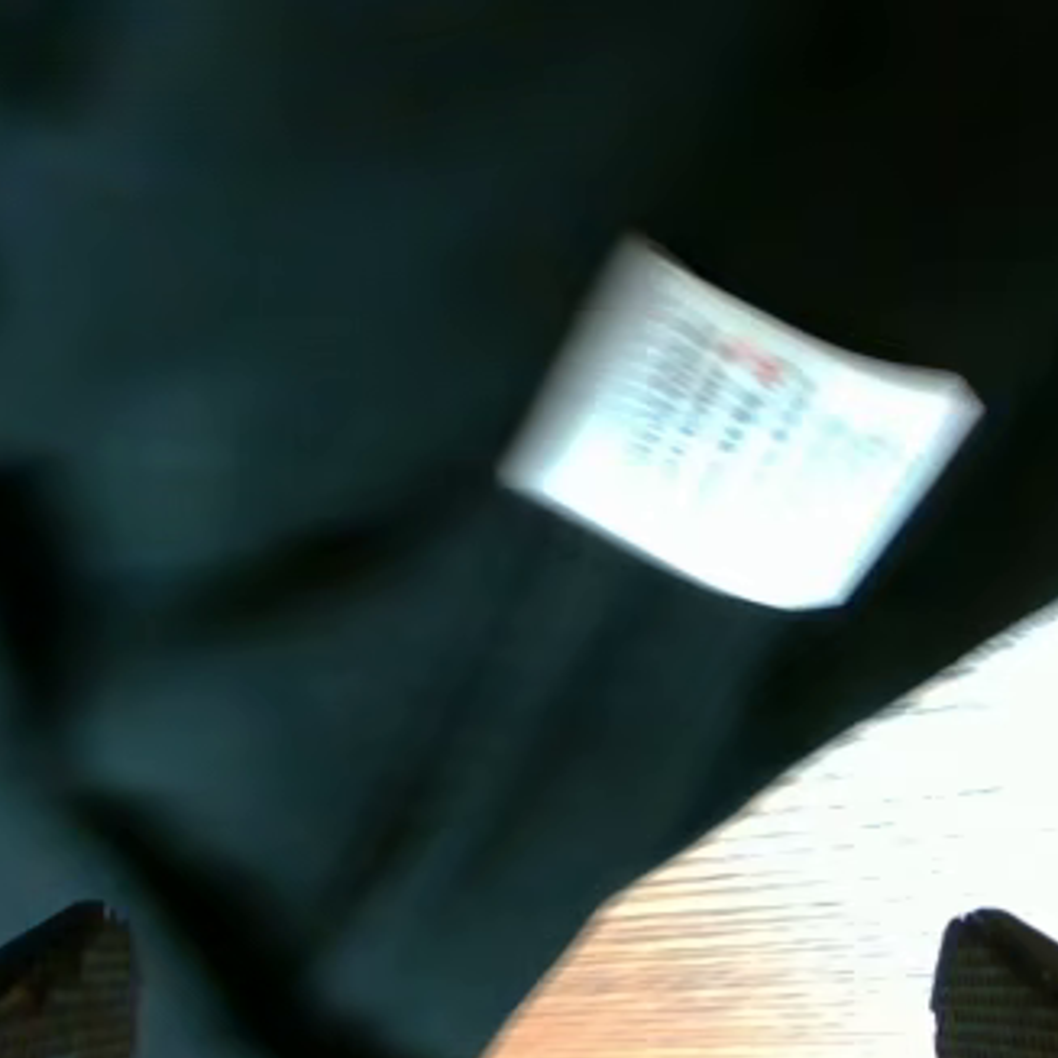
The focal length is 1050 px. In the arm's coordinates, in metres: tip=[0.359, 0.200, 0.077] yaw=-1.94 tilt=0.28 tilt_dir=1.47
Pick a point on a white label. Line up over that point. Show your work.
White label: pixel (742, 448)
Spot straight below the gripper: (677, 560)
Offset right in the picture ~ 0.009 m
Offset up in the picture ~ 0.019 m
Picture right, in the arm's axes = (cos(yaw), sin(yaw)) = (cos(-1.94), sin(-1.94)) = (-0.361, -0.933)
Picture up, in the arm's axes = (-sin(yaw), cos(yaw)) = (0.933, -0.361)
Move = offset right * picture right + offset up * picture up = 0.009 * (-0.361, -0.933) + 0.019 * (0.933, -0.361) = (0.014, -0.015) m
Goal = tip + move = (0.359, 0.200) + (0.014, -0.015) = (0.373, 0.185) m
Length of the move = sqrt(0.014**2 + (-0.015)**2) = 0.021 m
Lined up before moving (within 0.02 m)? 0.021 >= 0.02, so no
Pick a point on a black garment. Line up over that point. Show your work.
Black garment: pixel (43, 302)
Spot straight below the gripper: (677, 560)
Offset right in the picture ~ -0.107 m
Offset up in the picture ~ 0.034 m
Picture right, in the arm's axes = (cos(yaw), sin(yaw)) = (cos(-1.94), sin(-1.94)) = (-0.361, -0.933)
Picture up, in the arm's axes = (-sin(yaw), cos(yaw)) = (0.933, -0.361)
Move = offset right * picture right + offset up * picture up = -0.107 * (-0.361, -0.933) + 0.034 * (0.933, -0.361) = (0.070, 0.088) m
Goal = tip + move = (0.359, 0.200) + (0.070, 0.088) = (0.429, 0.288) m
Length of the move = sqrt(0.070**2 + 0.088**2) = 0.112 m
Lined up before moving (within 0.02 m)? 0.112 >= 0.02, so no
